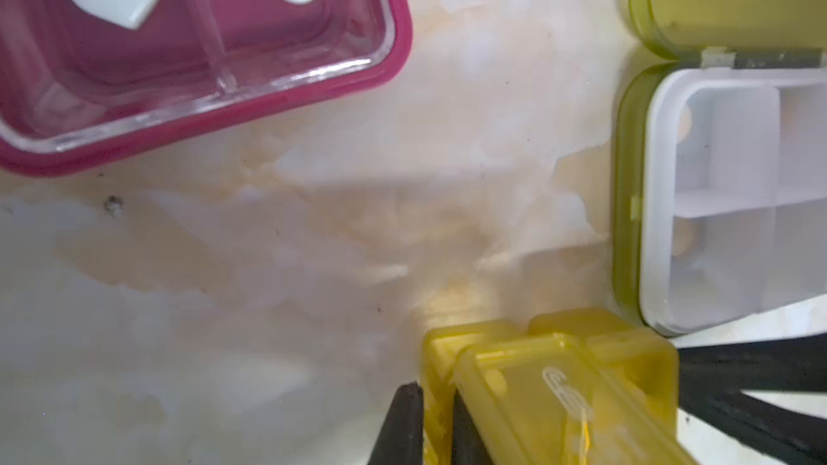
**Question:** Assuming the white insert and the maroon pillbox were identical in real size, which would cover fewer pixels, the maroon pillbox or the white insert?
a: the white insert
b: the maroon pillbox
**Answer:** a

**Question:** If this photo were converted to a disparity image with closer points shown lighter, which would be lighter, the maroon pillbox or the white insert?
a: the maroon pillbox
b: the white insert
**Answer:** a

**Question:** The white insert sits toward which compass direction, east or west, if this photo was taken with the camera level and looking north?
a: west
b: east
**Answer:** b

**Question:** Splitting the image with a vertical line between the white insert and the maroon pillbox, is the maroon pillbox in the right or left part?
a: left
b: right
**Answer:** a

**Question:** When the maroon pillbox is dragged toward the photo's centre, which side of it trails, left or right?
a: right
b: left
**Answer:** b

